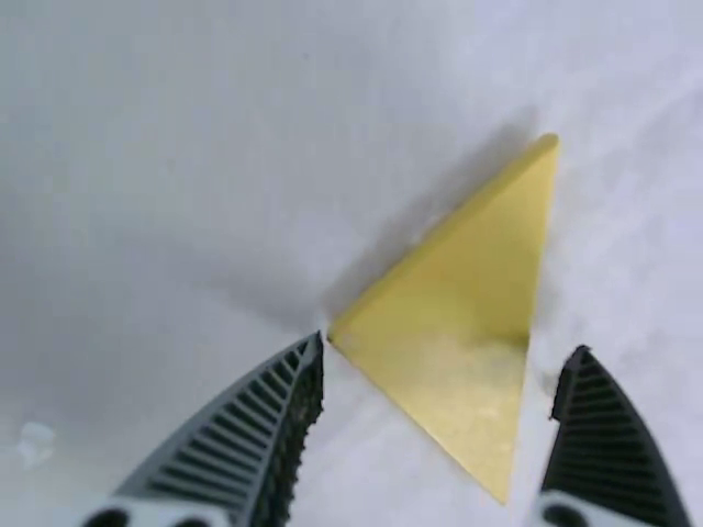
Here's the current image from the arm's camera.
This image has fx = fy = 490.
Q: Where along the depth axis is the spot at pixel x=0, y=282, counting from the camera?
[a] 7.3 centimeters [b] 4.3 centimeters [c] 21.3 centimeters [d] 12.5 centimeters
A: d
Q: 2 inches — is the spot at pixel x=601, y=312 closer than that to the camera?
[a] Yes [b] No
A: b
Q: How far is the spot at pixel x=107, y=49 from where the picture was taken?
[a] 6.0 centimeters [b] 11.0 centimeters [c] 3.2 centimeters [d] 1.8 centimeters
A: b
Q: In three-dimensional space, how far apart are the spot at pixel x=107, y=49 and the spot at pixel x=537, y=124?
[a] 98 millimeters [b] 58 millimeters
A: a
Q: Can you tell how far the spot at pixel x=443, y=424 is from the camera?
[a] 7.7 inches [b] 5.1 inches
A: b
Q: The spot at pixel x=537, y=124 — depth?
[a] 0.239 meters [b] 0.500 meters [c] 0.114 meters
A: c
